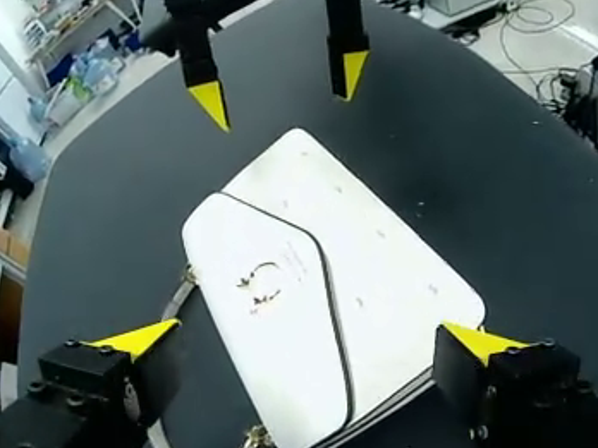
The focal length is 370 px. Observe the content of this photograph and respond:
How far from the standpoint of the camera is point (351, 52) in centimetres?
22.8

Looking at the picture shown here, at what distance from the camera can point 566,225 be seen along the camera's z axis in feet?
0.68

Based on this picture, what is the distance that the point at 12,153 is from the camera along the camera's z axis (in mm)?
2576

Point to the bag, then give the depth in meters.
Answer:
(329, 292), 0.195 meters

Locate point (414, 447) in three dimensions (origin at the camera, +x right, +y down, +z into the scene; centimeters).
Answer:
(6.8, 13.5, 18.1)

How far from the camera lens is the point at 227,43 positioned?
579 mm

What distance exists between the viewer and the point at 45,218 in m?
0.54

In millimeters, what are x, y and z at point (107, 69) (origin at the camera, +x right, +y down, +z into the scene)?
(-1936, -1517, 3043)

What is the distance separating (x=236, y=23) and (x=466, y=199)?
585mm

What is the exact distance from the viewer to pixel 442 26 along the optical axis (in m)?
1.47

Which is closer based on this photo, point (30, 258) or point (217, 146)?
point (217, 146)

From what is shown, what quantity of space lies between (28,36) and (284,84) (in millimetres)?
4824

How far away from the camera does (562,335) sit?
17.4cm

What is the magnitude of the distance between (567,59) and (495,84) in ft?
4.79

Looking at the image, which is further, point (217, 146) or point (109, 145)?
point (109, 145)

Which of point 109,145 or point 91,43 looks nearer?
point 109,145

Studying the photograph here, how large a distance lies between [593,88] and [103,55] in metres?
4.07

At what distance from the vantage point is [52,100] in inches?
126.87
